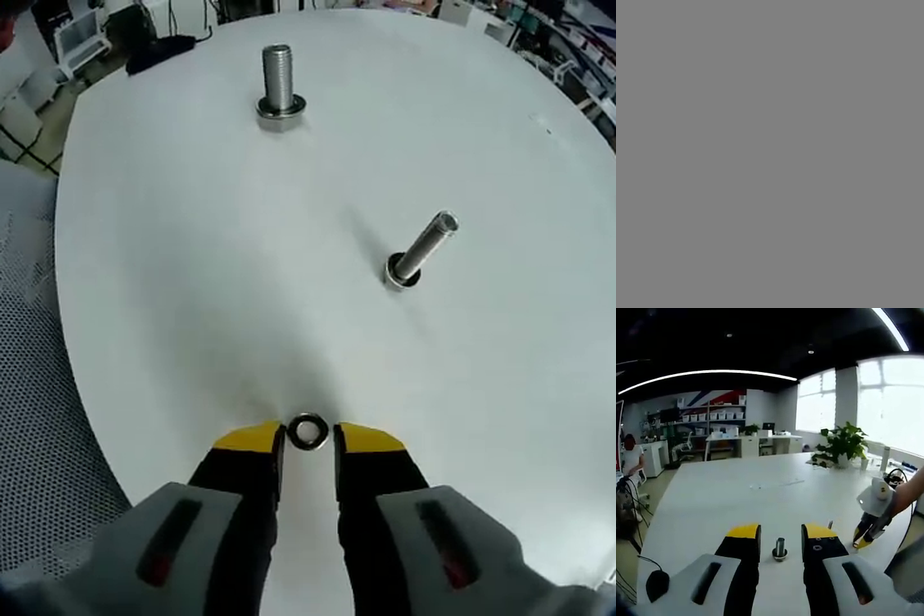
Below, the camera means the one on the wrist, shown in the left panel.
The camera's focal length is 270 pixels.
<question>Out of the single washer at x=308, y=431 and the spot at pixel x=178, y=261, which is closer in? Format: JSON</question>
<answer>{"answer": "single washer at x=308, y=431"}</answer>
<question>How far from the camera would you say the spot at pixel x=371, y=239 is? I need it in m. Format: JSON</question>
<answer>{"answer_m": 0.152}</answer>
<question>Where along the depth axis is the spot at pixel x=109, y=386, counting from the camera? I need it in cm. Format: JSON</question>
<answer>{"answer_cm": 12.6}</answer>
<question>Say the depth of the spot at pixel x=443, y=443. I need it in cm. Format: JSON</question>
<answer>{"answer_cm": 12.5}</answer>
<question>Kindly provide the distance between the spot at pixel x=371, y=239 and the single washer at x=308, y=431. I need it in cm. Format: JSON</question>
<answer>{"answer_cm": 11.1}</answer>
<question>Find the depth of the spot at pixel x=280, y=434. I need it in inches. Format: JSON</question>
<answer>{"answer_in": 3.9}</answer>
